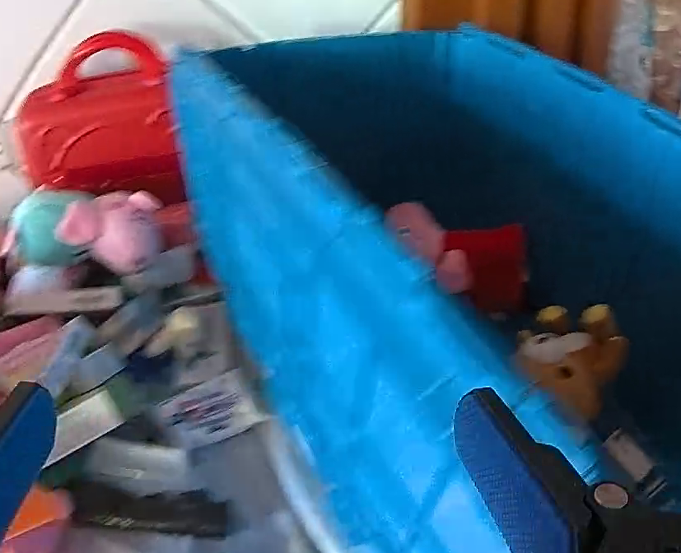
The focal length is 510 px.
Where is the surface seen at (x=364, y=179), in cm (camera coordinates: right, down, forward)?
(3.4, -12.9, 67.3)

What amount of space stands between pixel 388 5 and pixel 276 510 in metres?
0.806

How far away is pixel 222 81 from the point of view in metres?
0.374

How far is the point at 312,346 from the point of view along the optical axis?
0.923 ft

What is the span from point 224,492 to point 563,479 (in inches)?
15.96

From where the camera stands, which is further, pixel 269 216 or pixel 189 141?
pixel 189 141

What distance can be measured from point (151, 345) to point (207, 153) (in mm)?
215

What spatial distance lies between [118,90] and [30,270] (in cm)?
26.2

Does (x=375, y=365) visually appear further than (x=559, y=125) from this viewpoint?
No

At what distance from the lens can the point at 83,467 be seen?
0.390 m

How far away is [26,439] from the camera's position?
0.086 meters

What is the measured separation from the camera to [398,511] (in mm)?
230

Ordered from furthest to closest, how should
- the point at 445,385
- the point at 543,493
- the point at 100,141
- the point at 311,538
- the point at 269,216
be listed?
the point at 100,141 → the point at 311,538 → the point at 269,216 → the point at 445,385 → the point at 543,493

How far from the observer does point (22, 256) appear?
488 mm

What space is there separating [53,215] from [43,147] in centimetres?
14.9

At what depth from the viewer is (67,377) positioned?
15.75 inches

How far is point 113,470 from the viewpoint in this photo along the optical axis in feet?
1.274

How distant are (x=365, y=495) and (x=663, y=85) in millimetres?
1181

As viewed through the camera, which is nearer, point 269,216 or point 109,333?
point 269,216

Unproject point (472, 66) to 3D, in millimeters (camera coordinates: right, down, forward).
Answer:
(183, -271, 615)

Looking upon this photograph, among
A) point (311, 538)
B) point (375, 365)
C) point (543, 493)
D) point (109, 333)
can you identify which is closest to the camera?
point (543, 493)

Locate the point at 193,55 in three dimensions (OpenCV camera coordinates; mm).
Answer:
(-136, -214, 441)

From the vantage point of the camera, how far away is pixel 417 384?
188 millimetres
